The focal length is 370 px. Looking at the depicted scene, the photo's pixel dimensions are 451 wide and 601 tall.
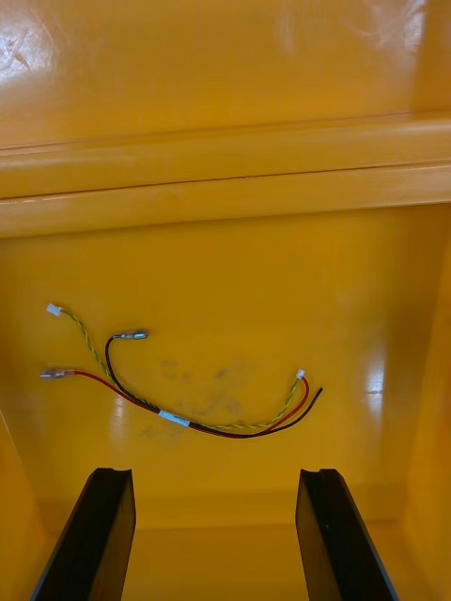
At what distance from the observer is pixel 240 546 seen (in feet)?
0.98

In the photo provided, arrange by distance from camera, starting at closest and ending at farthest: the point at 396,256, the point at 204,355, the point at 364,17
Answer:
the point at 364,17 → the point at 396,256 → the point at 204,355

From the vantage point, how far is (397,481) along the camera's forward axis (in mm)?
289

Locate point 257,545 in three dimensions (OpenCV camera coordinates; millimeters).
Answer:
(33, 200, 299)

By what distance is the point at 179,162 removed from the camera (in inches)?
5.36

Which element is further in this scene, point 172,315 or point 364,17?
point 172,315

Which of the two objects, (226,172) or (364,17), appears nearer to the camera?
(226,172)

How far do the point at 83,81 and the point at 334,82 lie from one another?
125 millimetres

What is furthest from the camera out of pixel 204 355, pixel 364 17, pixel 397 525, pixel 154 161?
pixel 397 525

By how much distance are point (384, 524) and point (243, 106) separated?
0.33m

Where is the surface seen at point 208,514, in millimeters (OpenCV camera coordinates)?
(-8, 176, 303)

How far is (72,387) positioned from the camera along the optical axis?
0.836 ft

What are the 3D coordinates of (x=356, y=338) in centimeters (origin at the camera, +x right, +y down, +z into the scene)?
(8.9, 2.5, 23.8)

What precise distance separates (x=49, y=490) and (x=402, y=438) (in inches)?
10.92

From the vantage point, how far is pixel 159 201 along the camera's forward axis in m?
0.14

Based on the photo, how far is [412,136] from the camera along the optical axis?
0.13 metres

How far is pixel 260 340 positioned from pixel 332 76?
15.1 cm

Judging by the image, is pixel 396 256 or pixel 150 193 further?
pixel 396 256

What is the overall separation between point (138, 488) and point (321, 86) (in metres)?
0.30

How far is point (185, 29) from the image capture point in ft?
0.57

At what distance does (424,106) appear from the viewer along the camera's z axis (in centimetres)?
18.6

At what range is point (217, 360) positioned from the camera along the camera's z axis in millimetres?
245

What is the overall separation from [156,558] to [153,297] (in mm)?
219
